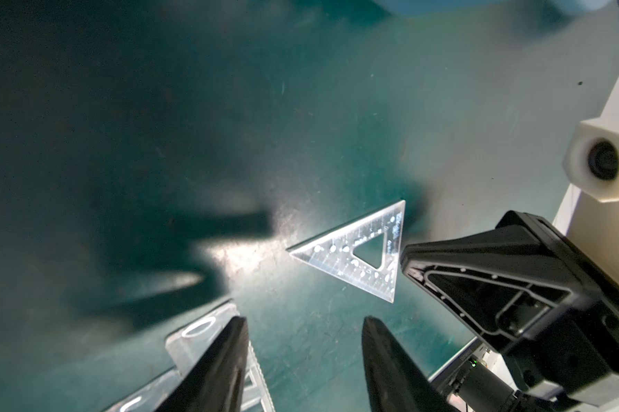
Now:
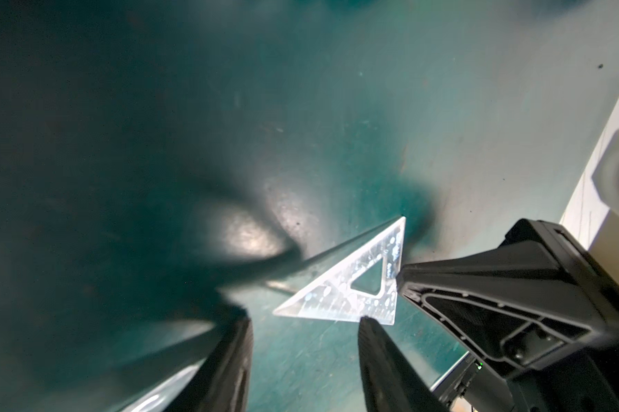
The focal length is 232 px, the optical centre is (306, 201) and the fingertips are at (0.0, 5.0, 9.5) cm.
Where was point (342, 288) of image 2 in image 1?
[345, 251]
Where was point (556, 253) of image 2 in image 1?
[539, 236]
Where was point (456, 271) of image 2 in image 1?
[454, 249]
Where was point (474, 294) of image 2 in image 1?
[471, 268]
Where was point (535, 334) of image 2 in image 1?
[525, 305]
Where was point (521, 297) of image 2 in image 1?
[511, 268]
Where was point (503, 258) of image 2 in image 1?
[494, 237]
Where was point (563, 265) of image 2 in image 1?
[546, 244]
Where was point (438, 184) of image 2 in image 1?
[433, 176]
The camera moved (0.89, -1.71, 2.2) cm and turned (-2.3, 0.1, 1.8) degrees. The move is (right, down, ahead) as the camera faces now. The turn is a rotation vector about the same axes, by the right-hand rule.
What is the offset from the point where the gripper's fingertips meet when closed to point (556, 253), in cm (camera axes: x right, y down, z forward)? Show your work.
In image 1: (539, 236)
Lens distortion: small
With the camera's turn undone = (539, 236) rotated by (2.3, -0.1, -1.8) degrees = (538, 219)
Parallax in y = 219 − 253 = -34 px
Pixels from centre = 219 − 201 = 18 px
Depth = (focal length × move down − pixels from centre × move ahead) / parallax = (232 × (-1.71) − 18 × 2.2) / (-34) = (-396.72 − 39.6) / (-34) = -436.32 / (-34) = 12.8 cm
Right of the camera = (x − centre x) × depth / focal length = (556 − 306) × 12.8 / 232 = 13.8 cm
Down from the camera = (y − centre y) × depth / focal length = (253 − 201) × 12.8 / 232 = 2.9 cm
Offset = (right, down, depth) − fingertips = (13.8, 2.9, 12.8) − (0.0, 5.0, 9.5) = (13.8, -2.1, 3.3) cm
Would the fingertips close on that exact spot? no
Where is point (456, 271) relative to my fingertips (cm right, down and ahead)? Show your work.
In image 1: (454, 249)
Lens distortion: small
With the camera's turn undone = (454, 249) rotated by (2.3, -0.1, -1.8) degrees = (454, 235)
Parallax in y = 235 − 271 = -36 px
Pixels from centre = 235 − 201 = 34 px
Depth = (focal length × move down − pixels from centre × move ahead) / parallax = (232 × (-1.71) − 34 × 2.2) / (-36) = (-396.72 − 74.8) / (-36) = -471.52 / (-36) = 13.1 cm
Right of the camera ≈ 8.5 cm
Down from the camera ≈ 3.8 cm
Offset = (right, down, depth) − fingertips = (8.5, 3.8, 13.1) − (0.0, 5.0, 9.5) = (8.5, -1.2, 3.6) cm
Would the fingertips close on that exact spot? no
